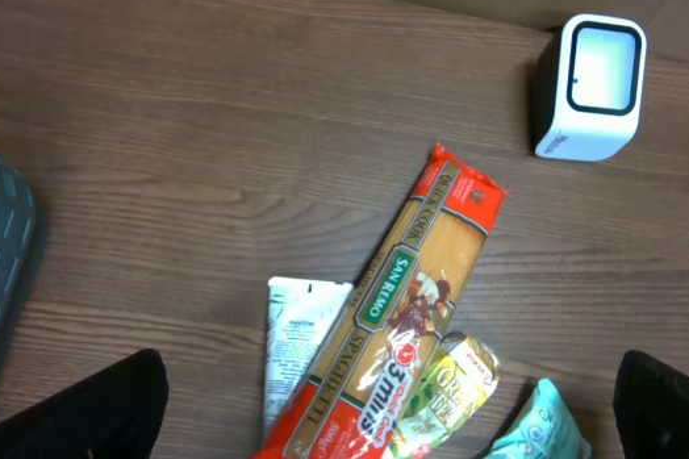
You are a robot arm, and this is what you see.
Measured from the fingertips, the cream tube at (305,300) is 28.6 centimeters away.
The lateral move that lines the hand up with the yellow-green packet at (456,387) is 5.8 centimeters right.
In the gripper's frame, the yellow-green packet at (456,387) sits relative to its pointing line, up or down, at 19.7 centimeters down.
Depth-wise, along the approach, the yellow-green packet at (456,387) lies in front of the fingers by 17.9 centimeters.
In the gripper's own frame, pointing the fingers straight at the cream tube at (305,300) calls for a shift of 6.9 centimeters left and 15.1 centimeters down.
